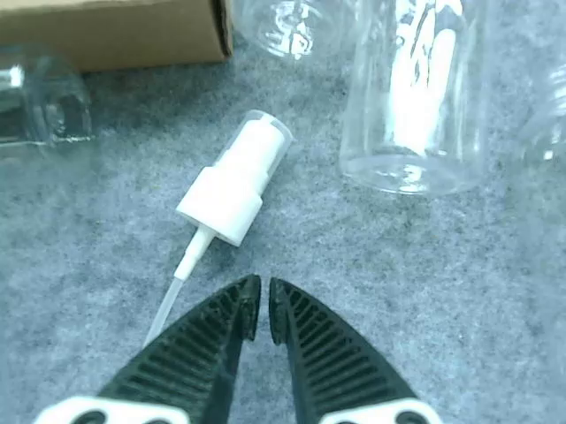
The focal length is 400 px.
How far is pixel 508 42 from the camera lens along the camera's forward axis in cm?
15.0

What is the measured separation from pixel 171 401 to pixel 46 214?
9.2 cm

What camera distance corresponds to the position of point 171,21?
11.6 cm

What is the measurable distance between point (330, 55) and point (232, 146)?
0.053 metres

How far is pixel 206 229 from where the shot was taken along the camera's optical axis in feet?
0.395

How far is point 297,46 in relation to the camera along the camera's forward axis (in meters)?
0.148

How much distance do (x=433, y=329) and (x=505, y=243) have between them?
39 millimetres

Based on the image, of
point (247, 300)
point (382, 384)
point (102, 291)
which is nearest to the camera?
point (382, 384)

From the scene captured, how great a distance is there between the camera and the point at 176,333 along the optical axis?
9.7cm

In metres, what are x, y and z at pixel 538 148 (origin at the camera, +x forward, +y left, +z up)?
(0.144, -0.088, 0.023)

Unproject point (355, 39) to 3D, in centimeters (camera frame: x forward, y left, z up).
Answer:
(14.8, -2.3, 6.4)

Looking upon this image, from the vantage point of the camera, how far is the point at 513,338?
0.135 m

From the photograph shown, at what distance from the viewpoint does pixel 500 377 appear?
13.3 cm

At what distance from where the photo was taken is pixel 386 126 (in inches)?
5.66

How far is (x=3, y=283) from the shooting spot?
0.437ft

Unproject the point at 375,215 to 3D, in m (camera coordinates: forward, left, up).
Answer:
(0.139, -0.029, -0.001)

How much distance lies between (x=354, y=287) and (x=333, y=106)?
0.213ft

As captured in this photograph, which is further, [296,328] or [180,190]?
[180,190]

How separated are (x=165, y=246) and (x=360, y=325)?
71 millimetres

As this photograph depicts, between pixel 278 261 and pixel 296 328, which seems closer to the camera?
pixel 296 328

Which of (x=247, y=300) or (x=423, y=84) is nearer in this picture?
(x=247, y=300)

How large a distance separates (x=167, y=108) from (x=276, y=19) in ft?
0.171

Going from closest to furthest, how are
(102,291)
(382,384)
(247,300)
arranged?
(382,384)
(247,300)
(102,291)
